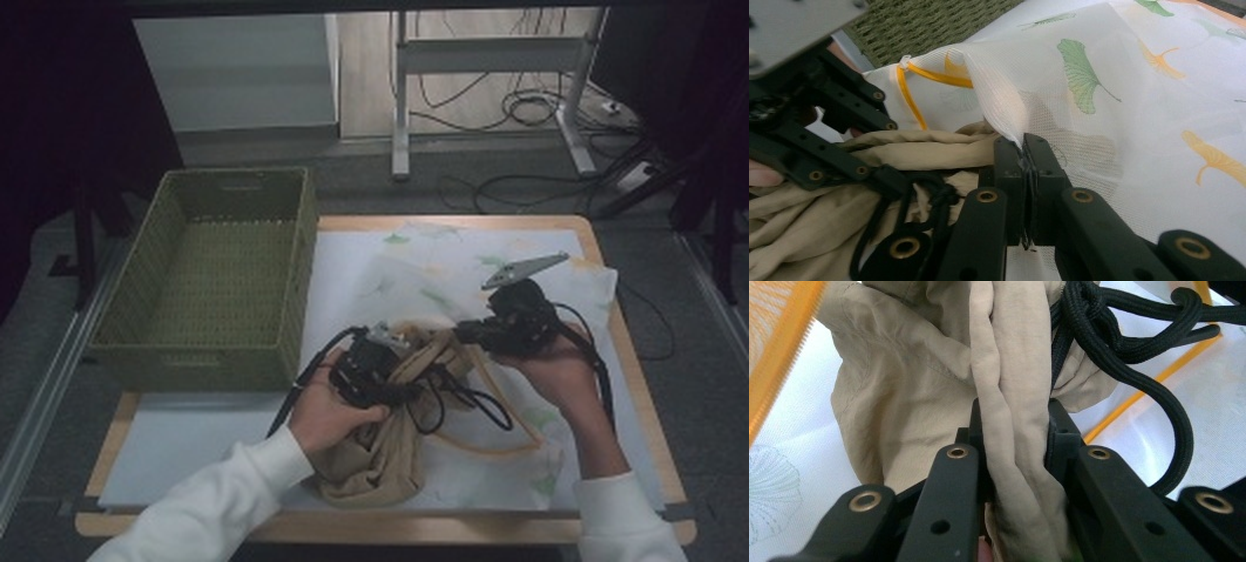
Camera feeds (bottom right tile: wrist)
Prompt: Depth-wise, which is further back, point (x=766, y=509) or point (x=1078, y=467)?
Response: Point (x=766, y=509)

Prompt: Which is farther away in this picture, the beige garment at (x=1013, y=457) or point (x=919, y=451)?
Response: Point (x=919, y=451)

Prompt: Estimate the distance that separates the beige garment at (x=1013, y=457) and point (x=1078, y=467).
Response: 20 millimeters

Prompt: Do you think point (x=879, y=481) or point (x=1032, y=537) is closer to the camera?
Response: Point (x=1032, y=537)

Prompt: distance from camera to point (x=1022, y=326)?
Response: 77 millimeters

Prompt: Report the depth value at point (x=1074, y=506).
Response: 80 millimeters

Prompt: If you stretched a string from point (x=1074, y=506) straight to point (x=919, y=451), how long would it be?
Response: 79 millimeters

